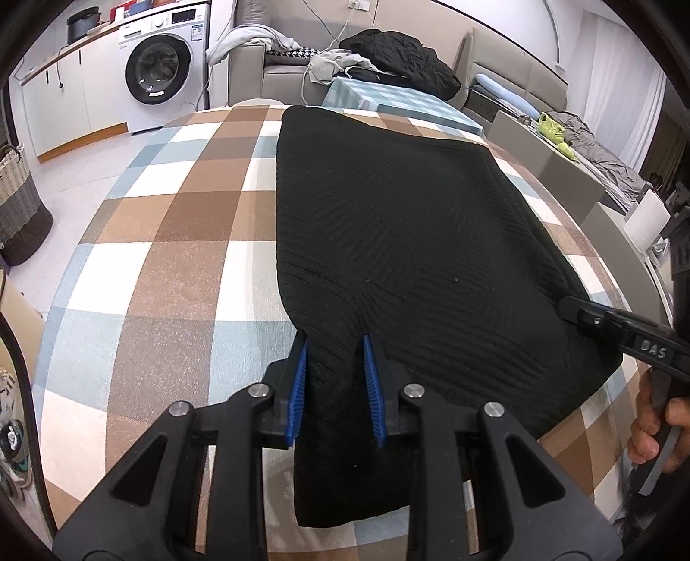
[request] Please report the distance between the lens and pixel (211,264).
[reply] around 0.178 m
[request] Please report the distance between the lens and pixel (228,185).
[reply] around 0.240 m
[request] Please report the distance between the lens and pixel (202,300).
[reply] around 0.158 m
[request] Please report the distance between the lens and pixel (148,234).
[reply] around 0.183 m
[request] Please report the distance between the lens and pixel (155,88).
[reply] around 1.080 m
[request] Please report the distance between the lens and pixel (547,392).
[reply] around 0.142 m
